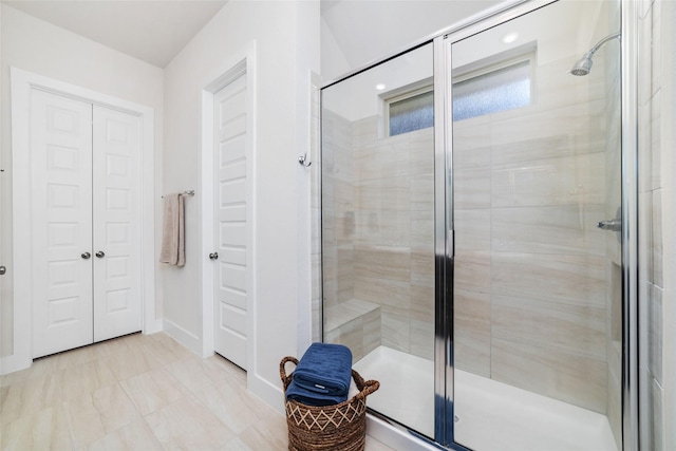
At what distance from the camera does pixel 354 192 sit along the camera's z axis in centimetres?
195

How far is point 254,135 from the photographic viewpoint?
176cm

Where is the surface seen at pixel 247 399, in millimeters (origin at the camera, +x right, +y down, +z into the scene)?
(-563, 1086, 1695)

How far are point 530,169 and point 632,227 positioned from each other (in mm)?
766

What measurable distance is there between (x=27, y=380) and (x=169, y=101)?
2509 millimetres

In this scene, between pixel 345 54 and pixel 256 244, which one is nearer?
pixel 256 244

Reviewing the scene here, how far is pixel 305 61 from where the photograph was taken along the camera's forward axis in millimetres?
1575

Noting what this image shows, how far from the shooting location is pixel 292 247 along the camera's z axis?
1.56 meters

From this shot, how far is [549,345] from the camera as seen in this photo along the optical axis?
5.08 ft

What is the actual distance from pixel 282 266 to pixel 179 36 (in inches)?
90.3

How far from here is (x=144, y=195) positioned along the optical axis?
271cm

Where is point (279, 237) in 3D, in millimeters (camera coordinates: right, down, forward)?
(-349, 69, 1618)

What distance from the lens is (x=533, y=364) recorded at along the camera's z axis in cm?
159

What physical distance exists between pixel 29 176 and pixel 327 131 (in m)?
2.35

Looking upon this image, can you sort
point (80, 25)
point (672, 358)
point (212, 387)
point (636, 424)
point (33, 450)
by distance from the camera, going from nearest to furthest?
point (672, 358)
point (636, 424)
point (33, 450)
point (212, 387)
point (80, 25)

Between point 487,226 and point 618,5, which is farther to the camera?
point 487,226

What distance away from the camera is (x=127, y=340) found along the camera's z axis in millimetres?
2557

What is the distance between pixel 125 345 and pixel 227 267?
1292 mm

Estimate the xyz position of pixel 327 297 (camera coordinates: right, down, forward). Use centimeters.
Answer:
(-6, 46, 176)

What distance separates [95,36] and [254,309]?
2740 millimetres

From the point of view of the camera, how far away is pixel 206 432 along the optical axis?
141 cm

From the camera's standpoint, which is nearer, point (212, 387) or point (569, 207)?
point (569, 207)

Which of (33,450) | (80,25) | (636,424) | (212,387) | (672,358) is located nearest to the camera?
(672,358)
